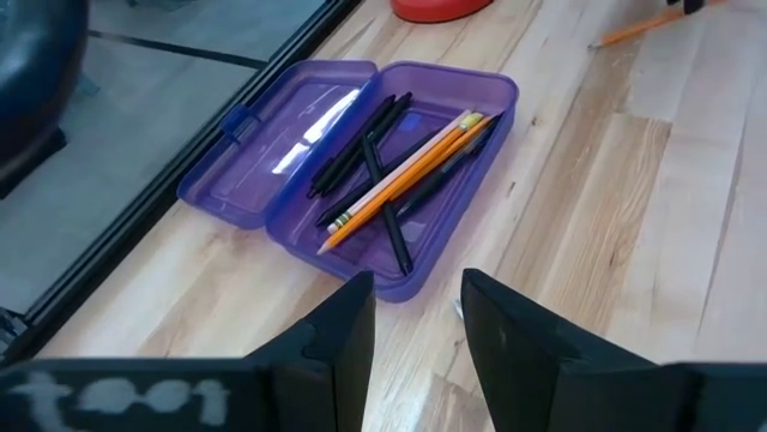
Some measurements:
[request] How far past the fingertips, in the pointing direction, is the orange pencil @ 416,172 (mm)? A rough figure will do. Number only.
[reply] 220
